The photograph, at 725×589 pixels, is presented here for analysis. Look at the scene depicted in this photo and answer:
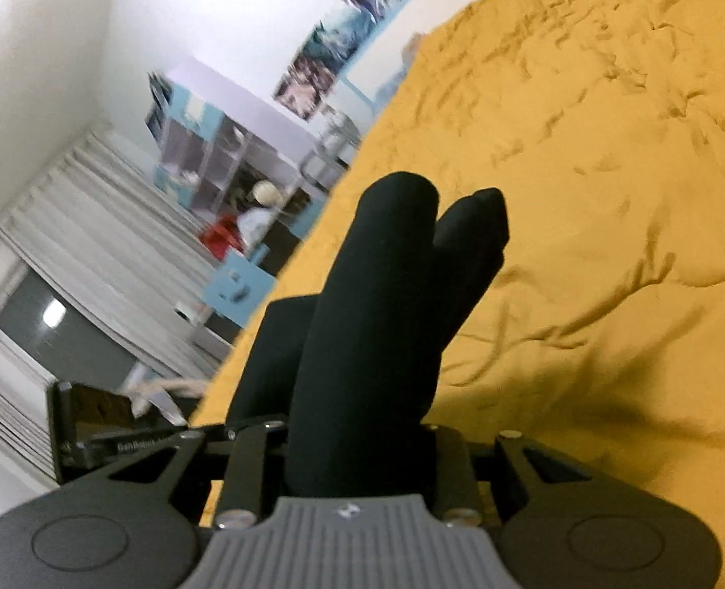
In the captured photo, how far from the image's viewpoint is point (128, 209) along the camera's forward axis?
8.740 ft

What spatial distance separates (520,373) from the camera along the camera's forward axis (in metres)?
0.240

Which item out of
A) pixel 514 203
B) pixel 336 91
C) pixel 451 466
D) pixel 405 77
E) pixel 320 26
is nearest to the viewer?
pixel 451 466

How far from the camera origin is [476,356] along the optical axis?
29.1 cm

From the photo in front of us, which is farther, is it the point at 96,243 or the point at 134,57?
the point at 96,243

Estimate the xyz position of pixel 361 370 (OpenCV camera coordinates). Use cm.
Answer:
(0.0, 1.6, 8.0)

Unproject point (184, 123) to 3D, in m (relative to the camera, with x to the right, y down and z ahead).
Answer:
(-1.170, -1.155, 2.175)

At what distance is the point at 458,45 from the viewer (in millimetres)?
1096

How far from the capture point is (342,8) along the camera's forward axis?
60.95 inches

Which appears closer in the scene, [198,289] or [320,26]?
[320,26]

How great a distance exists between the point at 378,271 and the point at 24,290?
3381mm

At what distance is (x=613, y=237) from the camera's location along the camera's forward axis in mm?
232

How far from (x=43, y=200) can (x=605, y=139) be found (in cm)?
352.0

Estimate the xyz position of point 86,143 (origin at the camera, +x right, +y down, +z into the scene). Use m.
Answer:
(-2.442, -1.399, 2.567)

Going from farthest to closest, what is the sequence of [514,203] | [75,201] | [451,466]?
[75,201]
[514,203]
[451,466]

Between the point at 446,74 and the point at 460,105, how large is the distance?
0.856ft

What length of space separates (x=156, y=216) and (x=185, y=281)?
623 millimetres

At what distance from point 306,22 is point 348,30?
24.5cm

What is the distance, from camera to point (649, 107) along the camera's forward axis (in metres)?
0.255

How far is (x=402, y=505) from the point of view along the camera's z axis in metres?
0.060

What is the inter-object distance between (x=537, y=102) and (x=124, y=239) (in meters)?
2.998

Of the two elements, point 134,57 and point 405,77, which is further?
point 134,57

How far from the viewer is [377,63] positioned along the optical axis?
1.724 m
